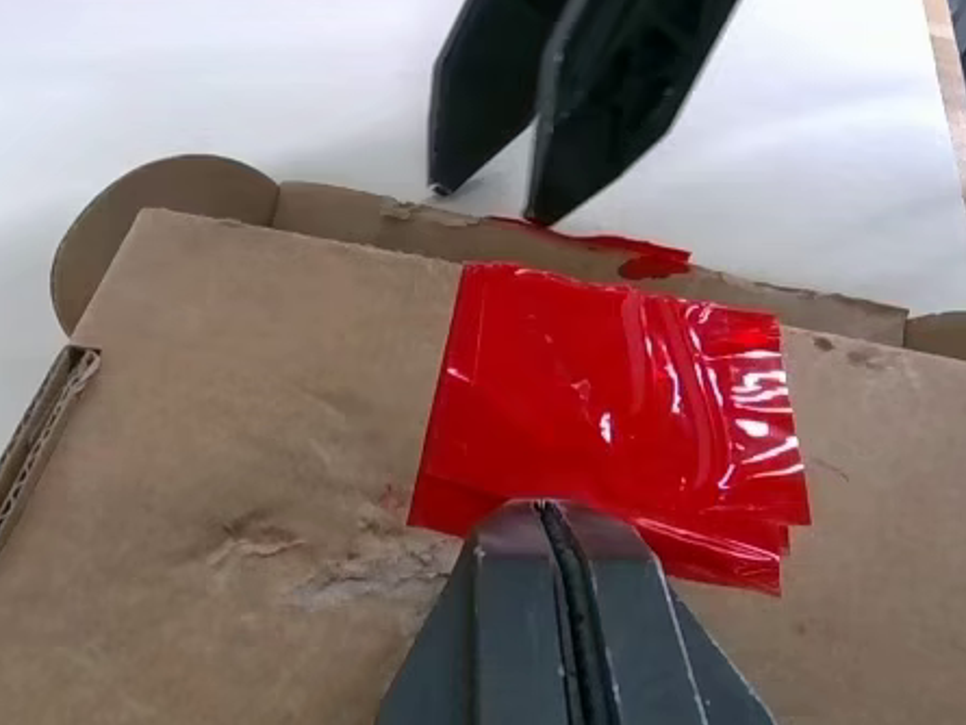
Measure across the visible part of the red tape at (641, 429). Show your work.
Actual span: about 4.9 cm
Opposite edges: (437, 392), (802, 459)
Apparent span = sqrt((802 - 437)^2 + (459 - 392)^2) = 371 px
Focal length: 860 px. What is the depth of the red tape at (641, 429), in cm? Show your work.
Depth = focal length * actual span / apparent span = 860 * 4.9 / 371 = 11.4 cm
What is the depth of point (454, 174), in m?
0.19
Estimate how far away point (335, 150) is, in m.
0.20
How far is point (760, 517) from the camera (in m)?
0.11
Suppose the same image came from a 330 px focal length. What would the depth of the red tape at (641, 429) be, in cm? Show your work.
Depth = focal length * actual span / apparent span = 330 * 4.9 / 371 = 4.4 cm
